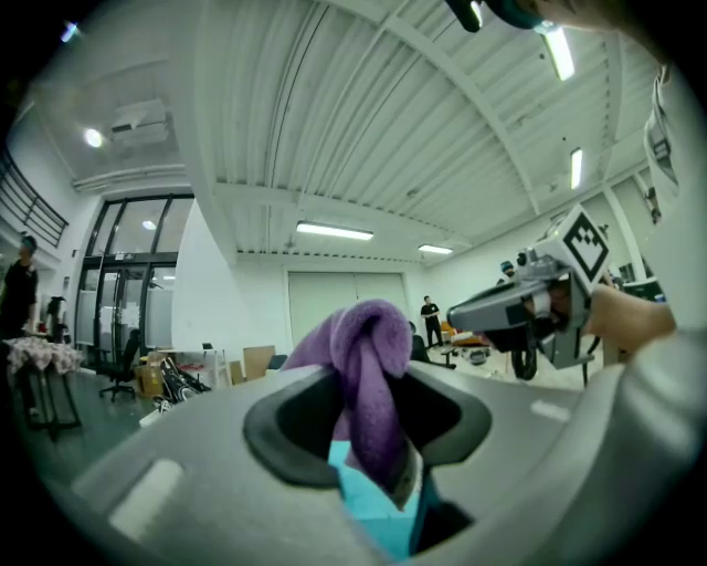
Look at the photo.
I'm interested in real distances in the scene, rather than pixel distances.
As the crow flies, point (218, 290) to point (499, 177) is 5.3 m.
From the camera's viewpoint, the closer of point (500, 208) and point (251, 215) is point (251, 215).
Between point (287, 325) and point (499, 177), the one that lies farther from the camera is point (287, 325).
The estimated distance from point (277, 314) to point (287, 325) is 0.3 m.
